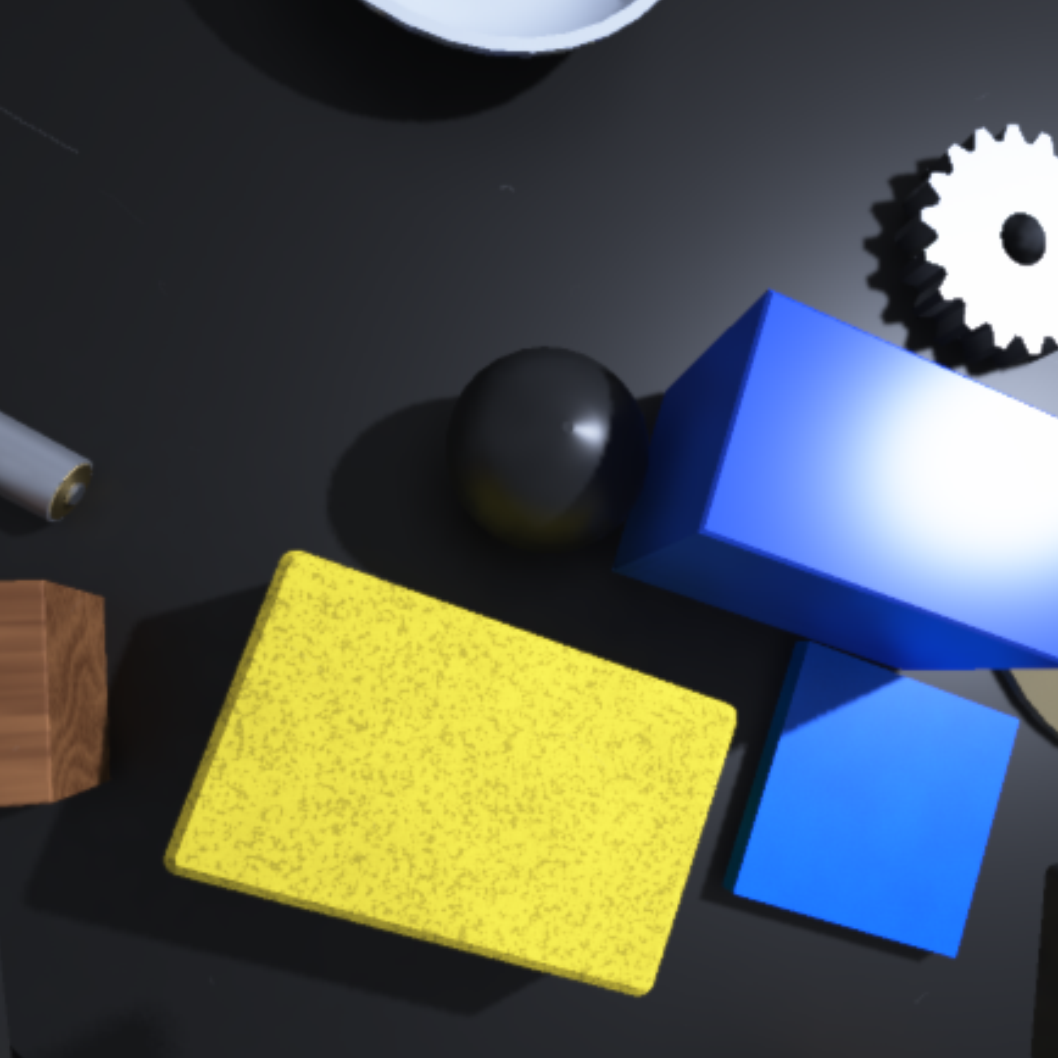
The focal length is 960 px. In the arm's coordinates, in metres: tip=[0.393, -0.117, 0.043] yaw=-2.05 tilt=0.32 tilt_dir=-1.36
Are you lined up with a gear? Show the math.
Gear: at (1034, 235)
Spot straight below the gripper: (463, 840)
Gap right in the picture ≈ 0.151 m
Gap up in the picture ≈ 0.148 m
Picture right, in the arm's axes = (cos(yaw), sin(yaw)) = (cos(-2.05), sin(-2.05)) = (-0.461, -0.887)
Picture up, in the arm's axes = (-sin(yaw), cos(yaw)) = (0.887, -0.461)
Move = gap right × picture right + gap up × picture up = 0.151 × (-0.461, -0.887) + 0.148 × (0.887, -0.461) = (0.062, -0.202) m
New position = tip + move = (0.393, -0.117) + (0.062, -0.202) = (0.455, -0.319) m
Distance to move = √(0.062² + (-0.202)²) = 0.211 m
Lined up (within 0.02 m)? 0.211 ≥ 0.02, so no
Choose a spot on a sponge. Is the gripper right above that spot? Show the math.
Sponge: at (452, 781)
Spot straight below the gripper: (463, 840)
Gap right in the picture ≈ -0.002 m
Gap up in the picture ≈ 0.011 m
Picture right, in the arm's axes = (cos(yaw), sin(yaw)) = (cos(-2.05), sin(-2.05)) = (-0.461, -0.887)
Picture up, in the arm's axes = (-sin(yaw), cos(yaw)) = (0.887, -0.461)
Move = gap right × picture right + gap up × picture up = -0.002 × (-0.461, -0.887) + 0.011 × (0.887, -0.461) = (0.011, -0.003) m
New position = tip + move = (0.393, -0.117) + (0.011, -0.003) = (0.404, -0.120) m
Distance to move = √(0.011² + (-0.003)²) = 0.011 m
Lined up (within 0.02 m)? 0.011 < 0.02, so yes
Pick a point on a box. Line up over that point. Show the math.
Box: at (871, 500)
Spot straight below the gripper: (463, 840)
Gap right in the picture ≈ 0.071 m
Gap up in the picture ≈ 0.063 m
Picture right, in the arm's axes = (cos(yaw), sin(yaw)) = (cos(-2.05), sin(-2.05)) = (-0.461, -0.887)
Picture up, in the arm's axes = (-sin(yaw), cos(yaw)) = (0.887, -0.461)
Move = gap right × picture right + gap up × picture up = 0.071 × (-0.461, -0.887) + 0.063 × (0.887, -0.461) = (0.023, -0.092) m
New position = tip + move = (0.393, -0.117) + (0.023, -0.092) = (0.416, -0.209) m
Distance to move = √(0.023² + (-0.092)²) = 0.095 m
Lined up before moving (within 0.02 m)? 0.095 ≥ 0.02, so no
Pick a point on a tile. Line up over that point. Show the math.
Tile: at (871, 800)
Spot straight below the gripper: (463, 840)
Gap right in the picture ≈ 0.102 m
Gap up in the picture ≈ 0.000 m
Picture right, in the arm's axes = (cos(yaw), sin(yaw)) = (cos(-2.05), sin(-2.05)) = (-0.461, -0.887)
Picture up, in the arm's axes = (-sin(yaw), cos(yaw)) = (0.887, -0.461)
Move = gap right × picture right + gap up × picture up = 0.102 × (-0.461, -0.887) + 0.000 × (0.887, -0.461) = (-0.047, -0.090) m
New position = tip + move = (0.393, -0.117) + (-0.047, -0.090) = (0.346, -0.207) m
Distance to move = √((-0.047)² + (-0.090)²) = 0.102 m
Lined up before moving (within 0.02 m)? 0.102 ≥ 0.02, so no
